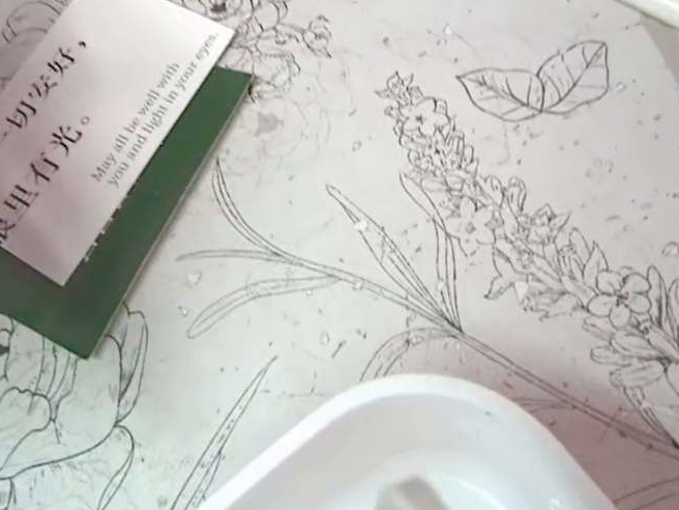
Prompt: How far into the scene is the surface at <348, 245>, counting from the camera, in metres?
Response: ~0.294 m

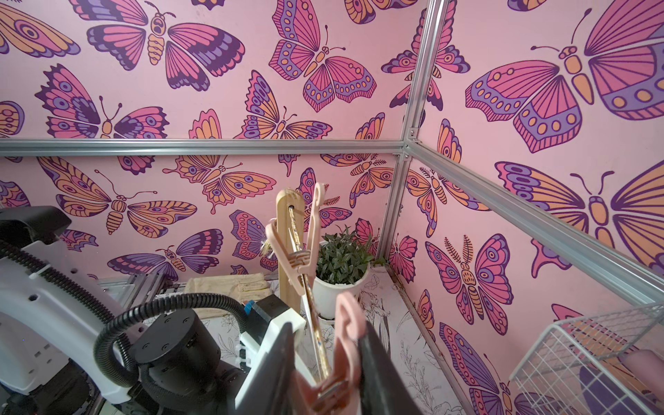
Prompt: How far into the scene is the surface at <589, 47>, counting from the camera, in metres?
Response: ~0.300 m

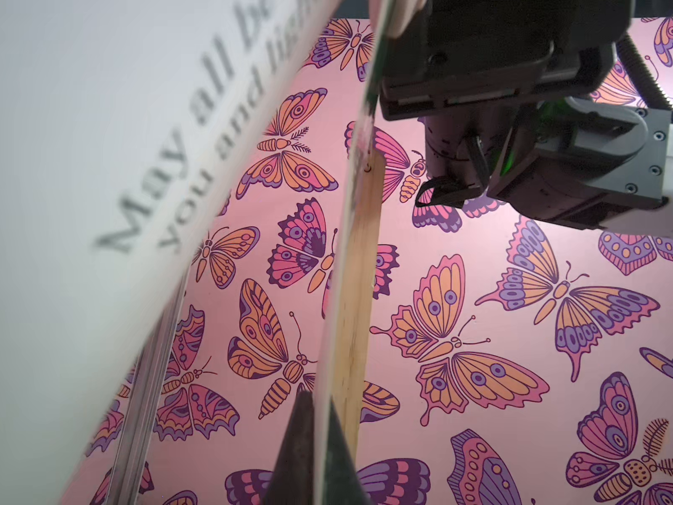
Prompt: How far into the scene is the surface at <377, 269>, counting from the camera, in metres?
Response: ~0.510 m

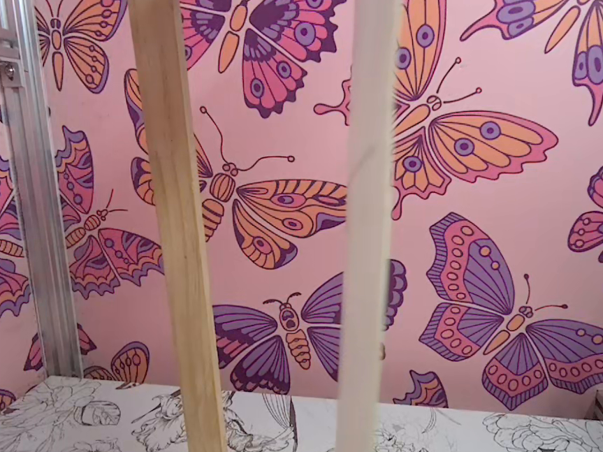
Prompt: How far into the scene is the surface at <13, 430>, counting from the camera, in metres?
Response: ~0.542 m

